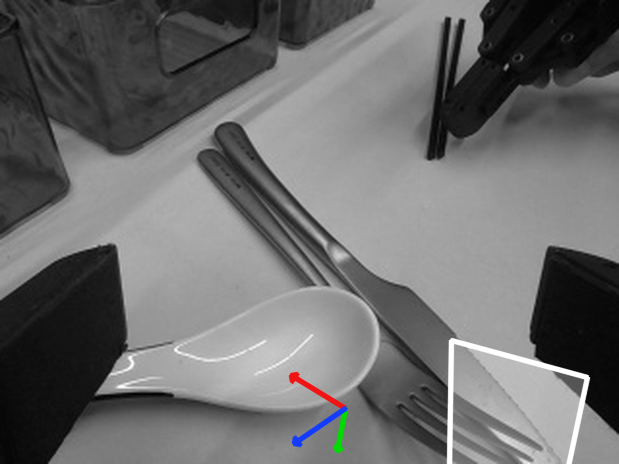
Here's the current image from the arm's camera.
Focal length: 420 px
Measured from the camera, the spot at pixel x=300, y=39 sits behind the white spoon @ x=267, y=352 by 7 inches.
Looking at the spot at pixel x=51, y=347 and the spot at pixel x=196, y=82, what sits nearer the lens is the spot at pixel x=51, y=347.
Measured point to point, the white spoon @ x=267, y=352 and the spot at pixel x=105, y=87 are 6 inches apart.
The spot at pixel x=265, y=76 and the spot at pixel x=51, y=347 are 10 inches apart.
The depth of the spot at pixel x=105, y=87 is 8 inches.
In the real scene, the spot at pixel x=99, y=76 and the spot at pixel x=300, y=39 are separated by 7 inches, point to point.
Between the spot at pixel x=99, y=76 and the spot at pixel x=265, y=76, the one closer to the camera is the spot at pixel x=99, y=76.
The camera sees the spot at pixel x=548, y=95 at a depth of 13 inches.
